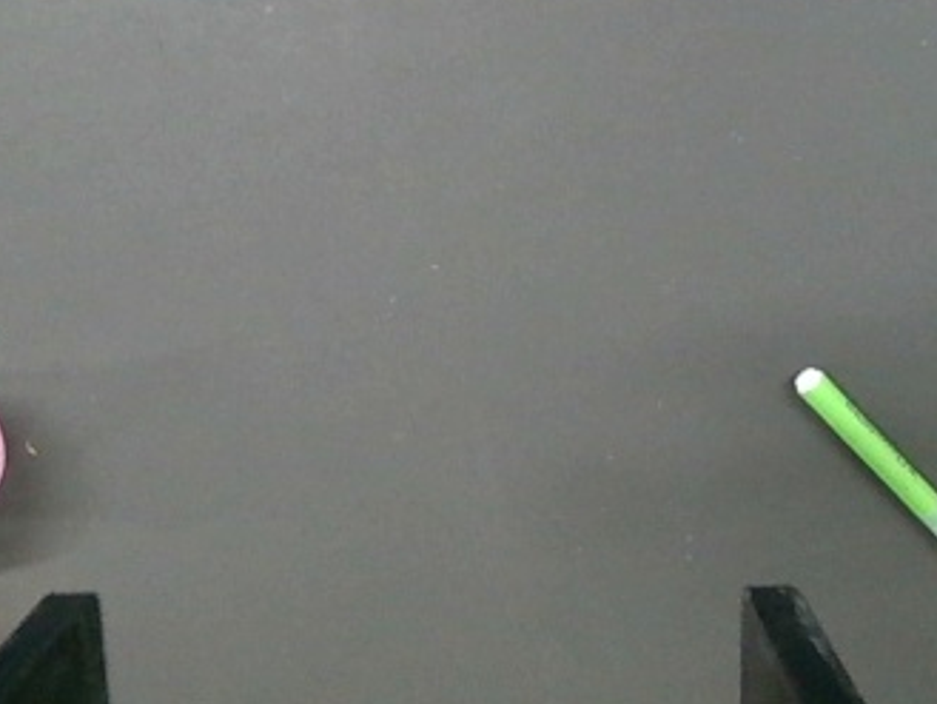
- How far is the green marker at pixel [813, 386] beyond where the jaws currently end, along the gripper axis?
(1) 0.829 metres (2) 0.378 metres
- 2
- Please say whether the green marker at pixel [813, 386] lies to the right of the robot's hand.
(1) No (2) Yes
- 2
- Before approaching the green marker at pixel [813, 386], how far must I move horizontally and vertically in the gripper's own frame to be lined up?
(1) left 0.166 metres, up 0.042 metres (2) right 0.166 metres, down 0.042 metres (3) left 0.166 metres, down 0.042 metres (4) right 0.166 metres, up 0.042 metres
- 2
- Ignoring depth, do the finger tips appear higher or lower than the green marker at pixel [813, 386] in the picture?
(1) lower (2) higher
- 1
